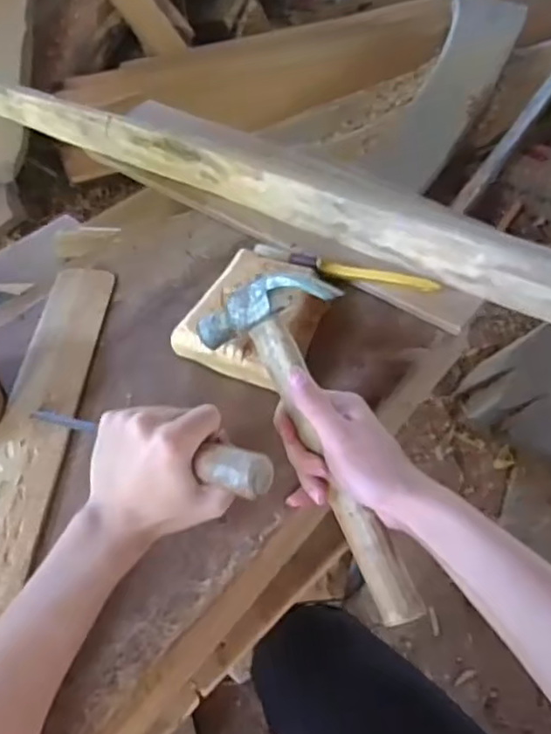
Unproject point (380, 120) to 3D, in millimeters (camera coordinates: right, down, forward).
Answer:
(309, -742, 2030)

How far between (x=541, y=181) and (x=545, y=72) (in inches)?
16.41

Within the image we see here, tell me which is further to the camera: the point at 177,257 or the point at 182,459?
the point at 177,257

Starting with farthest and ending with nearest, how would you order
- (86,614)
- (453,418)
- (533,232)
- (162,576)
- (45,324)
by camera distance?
(533,232), (453,418), (45,324), (162,576), (86,614)

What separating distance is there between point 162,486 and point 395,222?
36.1 centimetres

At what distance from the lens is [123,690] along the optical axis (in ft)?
1.447

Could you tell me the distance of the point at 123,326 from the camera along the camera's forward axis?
64.4 cm

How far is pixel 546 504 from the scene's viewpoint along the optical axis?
1323 millimetres

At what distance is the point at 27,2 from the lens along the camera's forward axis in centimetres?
193.0

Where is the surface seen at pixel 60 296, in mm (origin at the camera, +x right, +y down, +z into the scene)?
(-218, -72, 659)

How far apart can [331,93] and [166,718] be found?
235.4cm

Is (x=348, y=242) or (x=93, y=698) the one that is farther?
(x=348, y=242)

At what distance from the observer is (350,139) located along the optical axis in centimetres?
200.7

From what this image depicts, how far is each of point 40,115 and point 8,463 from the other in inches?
19.57

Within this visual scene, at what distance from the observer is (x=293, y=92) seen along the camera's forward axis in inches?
97.56

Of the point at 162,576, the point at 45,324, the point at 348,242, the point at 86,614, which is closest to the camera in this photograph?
the point at 86,614

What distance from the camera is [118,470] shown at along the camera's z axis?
463mm

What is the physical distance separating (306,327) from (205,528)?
0.205 meters

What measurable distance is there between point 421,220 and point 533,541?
865 mm

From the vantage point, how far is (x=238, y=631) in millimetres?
562

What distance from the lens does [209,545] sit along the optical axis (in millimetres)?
501

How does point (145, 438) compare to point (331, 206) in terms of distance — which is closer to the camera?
point (145, 438)

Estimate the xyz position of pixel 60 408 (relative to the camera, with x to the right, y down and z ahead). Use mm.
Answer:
(-187, 36, 569)
